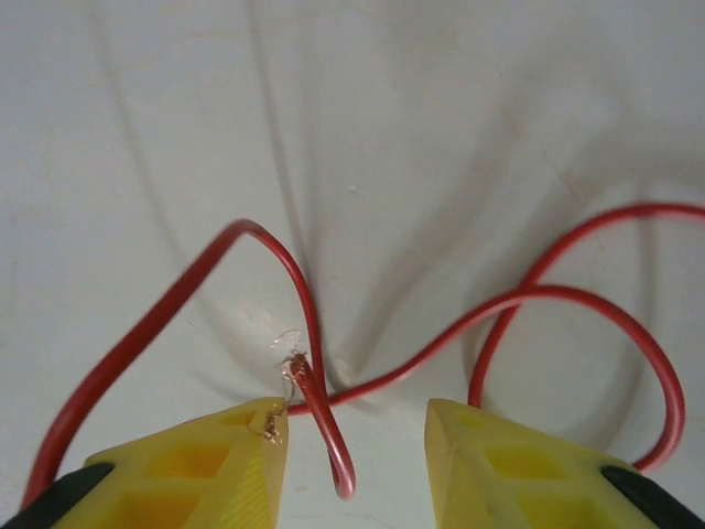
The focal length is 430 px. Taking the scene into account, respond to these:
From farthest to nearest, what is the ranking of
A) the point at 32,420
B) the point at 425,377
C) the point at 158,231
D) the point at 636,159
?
the point at 32,420 > the point at 158,231 > the point at 425,377 > the point at 636,159

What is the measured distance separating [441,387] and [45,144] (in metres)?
0.16

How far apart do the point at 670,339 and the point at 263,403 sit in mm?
91

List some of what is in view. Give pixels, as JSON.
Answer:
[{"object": "bright red cable", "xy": [320, 408]}]

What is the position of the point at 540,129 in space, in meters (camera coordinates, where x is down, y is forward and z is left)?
(-0.032, 0.101, -0.045)

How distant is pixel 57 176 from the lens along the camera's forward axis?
15.4cm

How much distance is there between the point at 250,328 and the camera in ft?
0.44

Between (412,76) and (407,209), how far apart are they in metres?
0.03

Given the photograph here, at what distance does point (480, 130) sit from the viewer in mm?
105

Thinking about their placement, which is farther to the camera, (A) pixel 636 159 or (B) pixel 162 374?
(B) pixel 162 374

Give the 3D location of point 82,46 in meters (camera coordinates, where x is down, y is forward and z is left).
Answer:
(-0.073, 0.144, 0.090)

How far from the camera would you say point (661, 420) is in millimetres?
99

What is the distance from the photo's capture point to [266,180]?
0.13 metres

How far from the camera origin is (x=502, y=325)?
10.8cm

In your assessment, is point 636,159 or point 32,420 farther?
point 32,420

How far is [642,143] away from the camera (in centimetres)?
9.4

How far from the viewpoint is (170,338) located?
0.473ft

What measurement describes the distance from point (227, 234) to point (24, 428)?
0.13 meters
